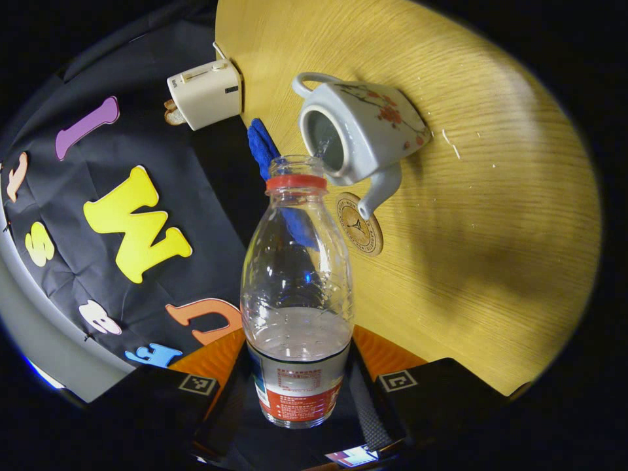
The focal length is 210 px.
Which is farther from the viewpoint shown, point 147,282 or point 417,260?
point 147,282

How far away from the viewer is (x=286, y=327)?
0.266 feet

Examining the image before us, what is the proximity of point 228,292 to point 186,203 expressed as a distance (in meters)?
0.345

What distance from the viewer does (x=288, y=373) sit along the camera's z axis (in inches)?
3.02

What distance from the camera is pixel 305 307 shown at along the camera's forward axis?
0.082 m

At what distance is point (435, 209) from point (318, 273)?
0.424 feet

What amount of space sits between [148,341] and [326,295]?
991mm

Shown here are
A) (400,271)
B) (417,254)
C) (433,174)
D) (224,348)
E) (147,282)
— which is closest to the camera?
(224,348)

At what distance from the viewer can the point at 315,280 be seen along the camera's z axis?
83 millimetres

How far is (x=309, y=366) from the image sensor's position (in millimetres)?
77

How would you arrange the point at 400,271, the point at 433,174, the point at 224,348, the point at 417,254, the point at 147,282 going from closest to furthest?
the point at 224,348 → the point at 433,174 → the point at 417,254 → the point at 400,271 → the point at 147,282

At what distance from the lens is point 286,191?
87 mm

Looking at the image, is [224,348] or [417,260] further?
[417,260]

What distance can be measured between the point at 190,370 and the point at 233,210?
1.784 feet

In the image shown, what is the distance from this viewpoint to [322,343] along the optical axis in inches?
3.24

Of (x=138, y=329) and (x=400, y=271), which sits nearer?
(x=400, y=271)

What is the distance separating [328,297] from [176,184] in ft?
1.942

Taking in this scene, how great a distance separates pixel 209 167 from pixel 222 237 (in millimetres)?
232

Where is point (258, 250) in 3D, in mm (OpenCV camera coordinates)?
(-24, 8, 88)

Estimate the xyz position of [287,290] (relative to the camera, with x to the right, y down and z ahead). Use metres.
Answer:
(-0.011, 0.025, 0.082)

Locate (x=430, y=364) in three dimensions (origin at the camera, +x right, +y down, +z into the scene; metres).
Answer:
(0.053, 0.064, 0.065)

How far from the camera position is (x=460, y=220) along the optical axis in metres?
0.134

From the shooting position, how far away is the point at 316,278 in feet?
0.275
